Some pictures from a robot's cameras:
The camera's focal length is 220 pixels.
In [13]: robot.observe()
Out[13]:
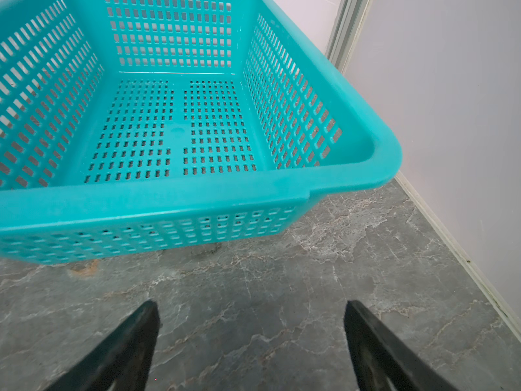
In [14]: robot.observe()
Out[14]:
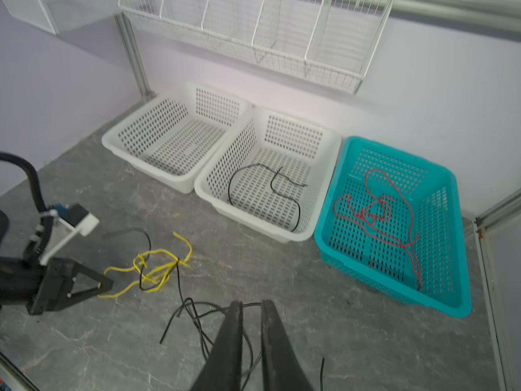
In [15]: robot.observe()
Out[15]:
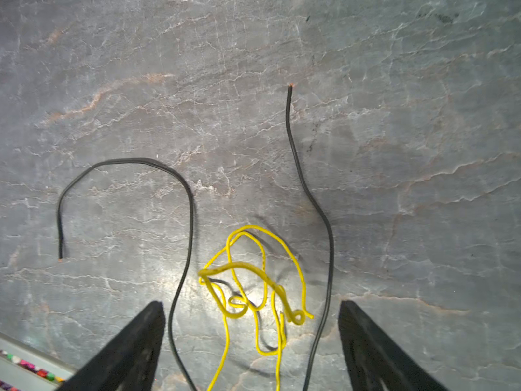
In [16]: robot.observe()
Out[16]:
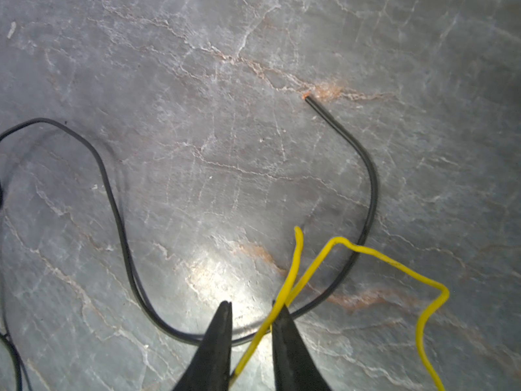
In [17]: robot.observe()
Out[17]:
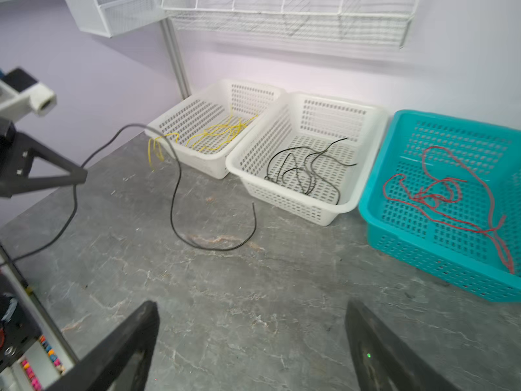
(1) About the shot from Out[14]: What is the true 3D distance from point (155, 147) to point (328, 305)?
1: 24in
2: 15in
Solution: 1
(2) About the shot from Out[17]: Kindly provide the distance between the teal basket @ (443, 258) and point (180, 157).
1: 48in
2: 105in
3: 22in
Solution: 3
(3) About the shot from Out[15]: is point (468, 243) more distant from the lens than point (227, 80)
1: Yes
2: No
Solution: 2
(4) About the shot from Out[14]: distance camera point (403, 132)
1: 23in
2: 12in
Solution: 1
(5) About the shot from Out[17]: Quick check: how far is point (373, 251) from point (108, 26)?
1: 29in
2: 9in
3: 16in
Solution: 1
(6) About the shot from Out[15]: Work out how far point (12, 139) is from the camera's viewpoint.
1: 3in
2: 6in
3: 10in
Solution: 3
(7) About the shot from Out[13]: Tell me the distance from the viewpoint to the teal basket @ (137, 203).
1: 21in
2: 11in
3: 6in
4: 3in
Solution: 4
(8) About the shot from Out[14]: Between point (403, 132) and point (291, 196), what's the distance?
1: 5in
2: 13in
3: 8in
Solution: 2
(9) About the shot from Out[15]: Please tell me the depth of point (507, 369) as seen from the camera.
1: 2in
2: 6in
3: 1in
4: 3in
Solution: 2
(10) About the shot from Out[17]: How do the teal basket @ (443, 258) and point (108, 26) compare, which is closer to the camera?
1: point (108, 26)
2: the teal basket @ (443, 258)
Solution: 2
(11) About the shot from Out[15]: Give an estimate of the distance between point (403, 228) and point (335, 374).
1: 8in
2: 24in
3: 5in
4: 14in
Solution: 3
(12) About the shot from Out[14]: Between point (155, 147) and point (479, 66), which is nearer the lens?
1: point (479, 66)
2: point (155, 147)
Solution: 1
